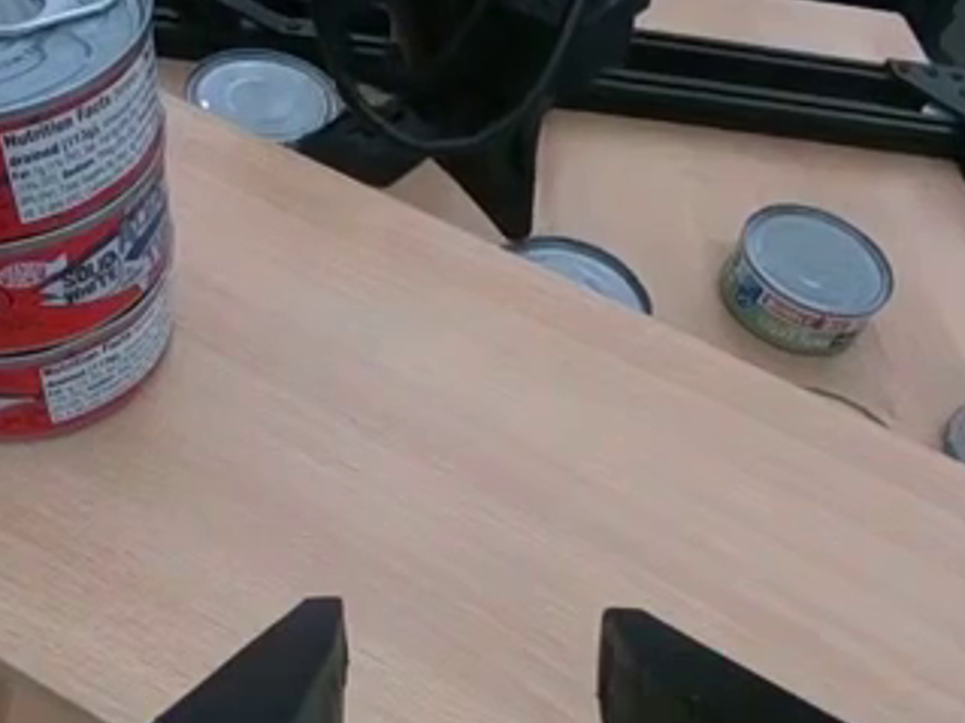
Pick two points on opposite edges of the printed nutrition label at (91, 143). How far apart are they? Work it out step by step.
Actual span: about 1.7 cm
Opposite edges: (71, 110), (113, 180)
Span in the image = sqrt((113 - 71)^2 + (180 - 110)^2) = 82 px
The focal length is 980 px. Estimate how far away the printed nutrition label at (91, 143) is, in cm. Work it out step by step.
Distance from the camera = focal length * actual span / span in the image = 980 * 1.7 / 82 = 20.3 cm
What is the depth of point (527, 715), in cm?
22.7
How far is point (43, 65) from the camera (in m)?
0.191
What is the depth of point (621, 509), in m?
0.265
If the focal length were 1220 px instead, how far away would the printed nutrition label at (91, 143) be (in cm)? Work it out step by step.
Distance from the camera = focal length * actual span / span in the image = 1220 * 1.7 / 82 = 25.3 cm
